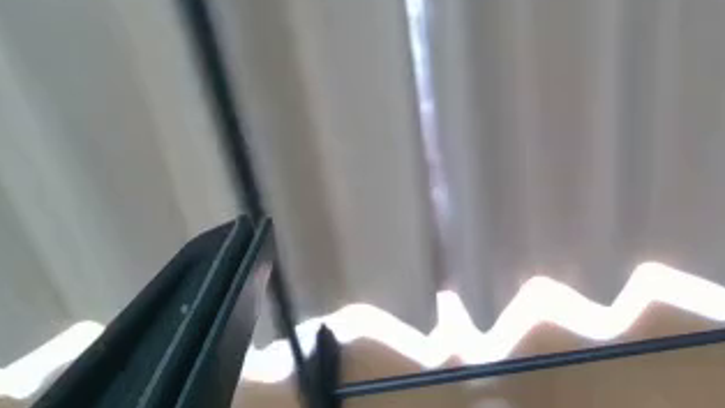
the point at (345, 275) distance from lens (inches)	41
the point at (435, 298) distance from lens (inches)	39
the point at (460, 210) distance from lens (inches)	35
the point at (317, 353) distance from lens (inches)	40
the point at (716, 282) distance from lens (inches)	39
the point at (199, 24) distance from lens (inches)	23
